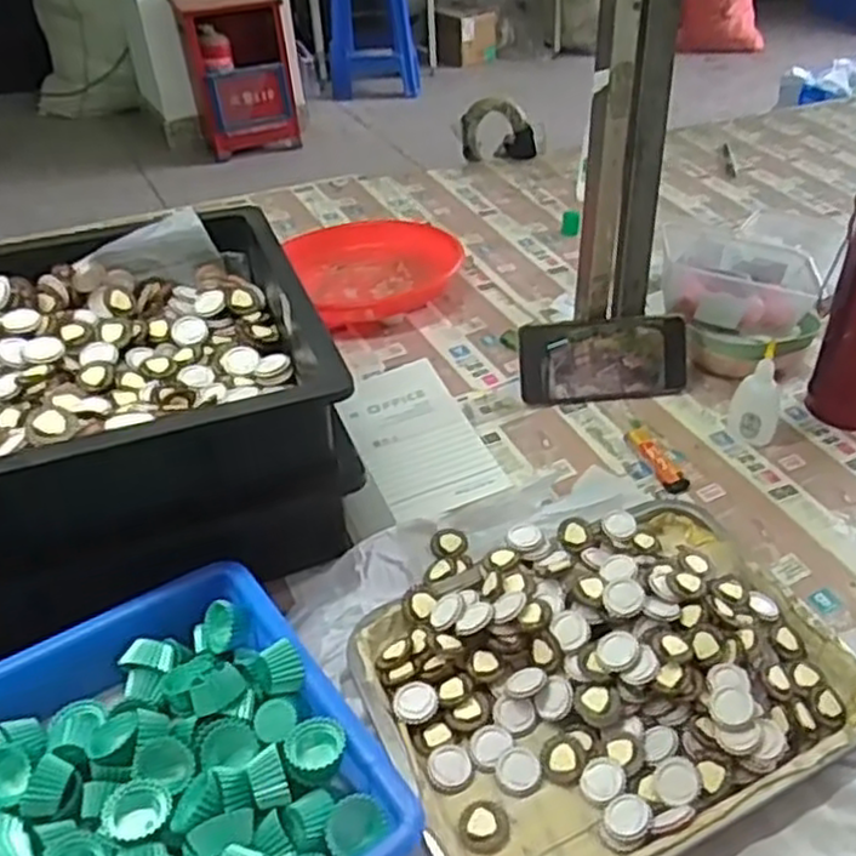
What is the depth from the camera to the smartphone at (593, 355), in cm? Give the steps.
Opposite edges: (519, 366), (687, 353)
Real size across the line of sight ≈ 16.3 cm
Size in pixels = √((687 − 519)² + (366 − 353)²) = 169 px
Focal length ≈ 840 px
Distance = focal length × real size / size in pixels = 840 × 16.3 / 169 = 81.0 cm
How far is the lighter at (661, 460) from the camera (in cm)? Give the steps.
Opposite edges: (632, 427), (683, 493)
Real size across the line of sight ≈ 7.5 cm
Size in pixels = √((683 − 632)² + (493 − 427)²) = 83 px
Distance = focal length × real size / size in pixels = 840 × 7.5 / 83 = 75.9 cm
